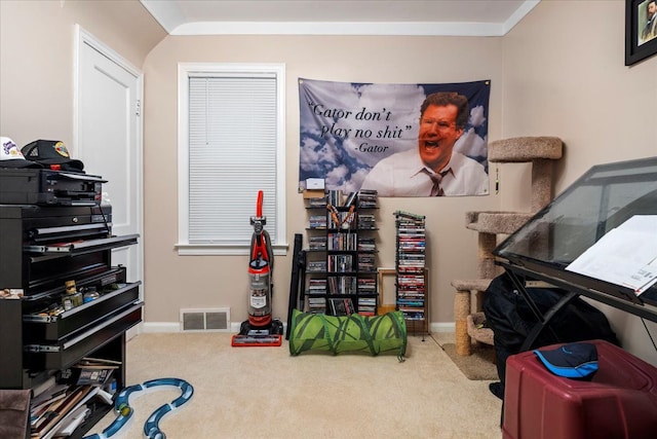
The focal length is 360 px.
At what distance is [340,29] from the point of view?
3.13 meters

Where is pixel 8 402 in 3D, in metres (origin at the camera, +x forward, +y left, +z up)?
(1.37, 1.22, -0.70)

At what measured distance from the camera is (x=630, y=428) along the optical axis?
1.13m

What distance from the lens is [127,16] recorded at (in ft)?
8.73

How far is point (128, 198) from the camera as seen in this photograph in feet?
9.76

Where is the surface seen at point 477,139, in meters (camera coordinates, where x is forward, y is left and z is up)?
(3.20, -1.33, 0.71)

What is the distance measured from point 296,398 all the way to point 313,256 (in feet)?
4.32

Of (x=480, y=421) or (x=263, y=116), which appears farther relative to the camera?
(x=263, y=116)

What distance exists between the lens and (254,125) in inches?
125

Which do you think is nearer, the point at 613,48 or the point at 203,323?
the point at 613,48

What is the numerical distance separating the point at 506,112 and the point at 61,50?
3.32m

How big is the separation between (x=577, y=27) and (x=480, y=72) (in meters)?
0.98

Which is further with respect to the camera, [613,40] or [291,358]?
[291,358]

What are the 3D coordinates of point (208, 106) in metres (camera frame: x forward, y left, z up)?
(3.17, 1.05, 0.99)

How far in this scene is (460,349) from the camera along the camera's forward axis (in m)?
2.67

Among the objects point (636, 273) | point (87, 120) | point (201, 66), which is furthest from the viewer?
point (201, 66)

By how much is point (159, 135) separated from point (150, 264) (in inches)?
45.0

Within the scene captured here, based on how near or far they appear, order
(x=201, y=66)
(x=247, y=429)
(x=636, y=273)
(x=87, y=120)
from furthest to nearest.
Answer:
(x=201, y=66), (x=87, y=120), (x=247, y=429), (x=636, y=273)

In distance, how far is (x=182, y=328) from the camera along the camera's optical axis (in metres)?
3.17

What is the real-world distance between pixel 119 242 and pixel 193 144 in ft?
5.27

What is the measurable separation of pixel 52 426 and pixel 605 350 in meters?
2.38

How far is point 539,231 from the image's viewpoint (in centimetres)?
166

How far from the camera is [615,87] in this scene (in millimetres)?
1969
